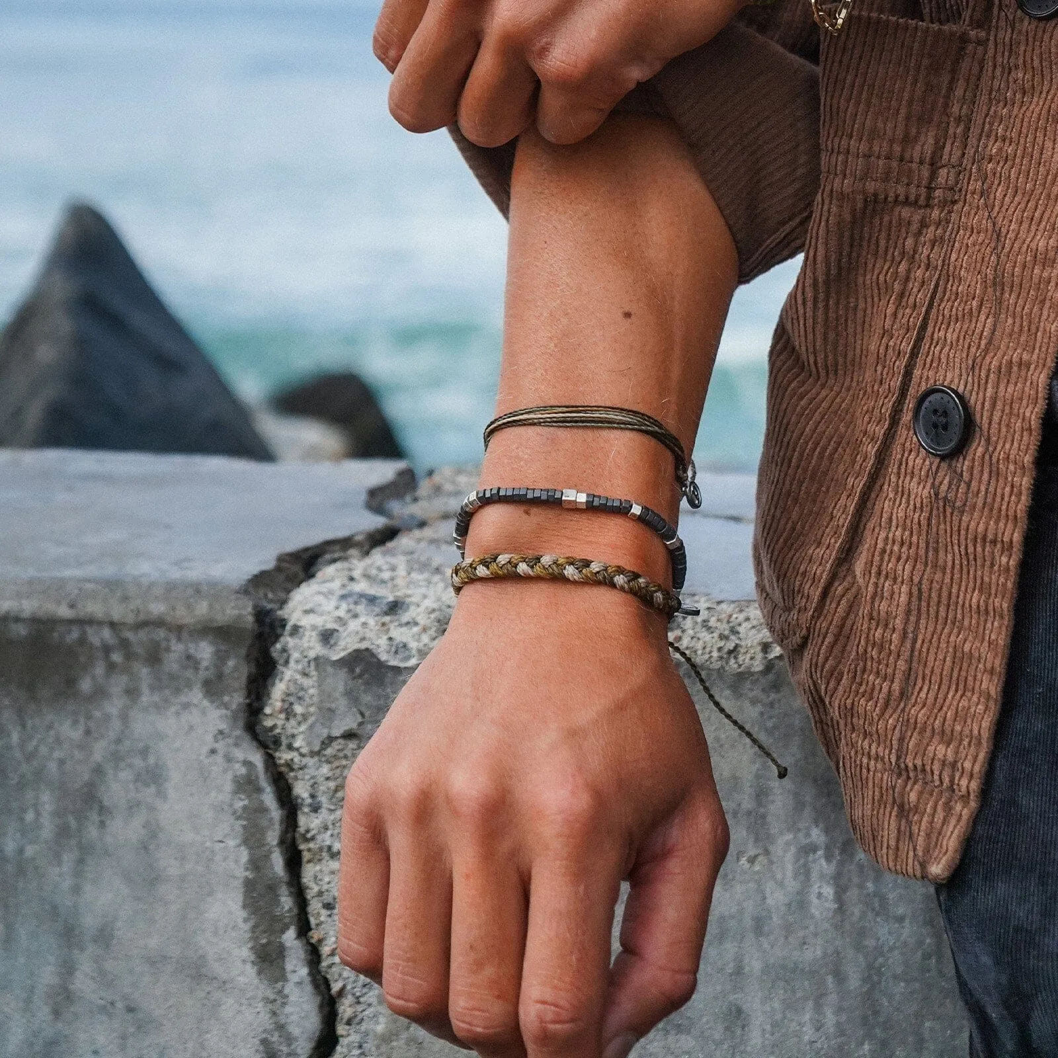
* **camera depth of the brown corduroy sleeve located at (730, 130):** 23 in
